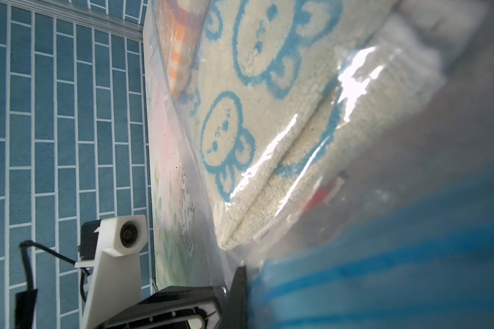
> Forward distance along the gripper's pointing direction, fingertips to the towel at 281,36 in centimeters? Reply in plain English.
It's 4.7 centimeters.
> In this wrist-cam shot, is the towel at 281,36 right of the fingers?
Yes.
> Seen from my wrist camera, is the towel at 281,36 above or below my line, and how far in centimeters? Reply in plain English.
I'd say 9.8 centimeters up.
